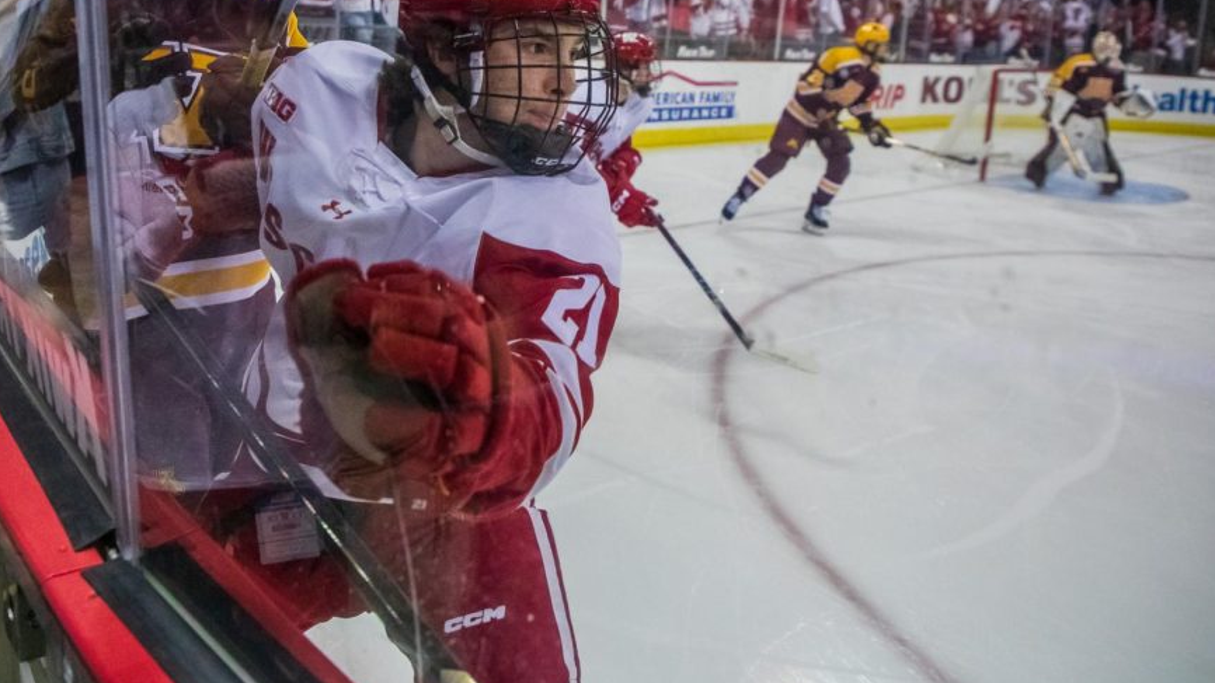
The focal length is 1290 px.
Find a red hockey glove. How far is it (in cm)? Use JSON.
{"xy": [397, 370], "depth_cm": 145.6}
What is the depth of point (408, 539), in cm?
173.8
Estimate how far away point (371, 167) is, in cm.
200.1
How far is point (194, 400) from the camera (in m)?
2.075
